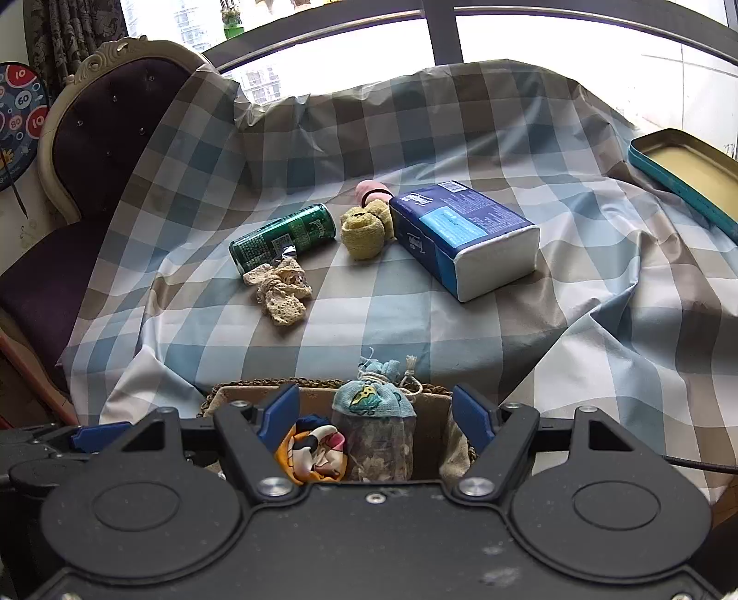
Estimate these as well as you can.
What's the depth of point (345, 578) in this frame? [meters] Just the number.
0.037
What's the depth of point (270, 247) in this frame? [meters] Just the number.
0.437
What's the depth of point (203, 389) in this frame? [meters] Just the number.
0.343
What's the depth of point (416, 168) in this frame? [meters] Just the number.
0.629
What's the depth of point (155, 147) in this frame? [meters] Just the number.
0.577
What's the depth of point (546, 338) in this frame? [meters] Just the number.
0.279
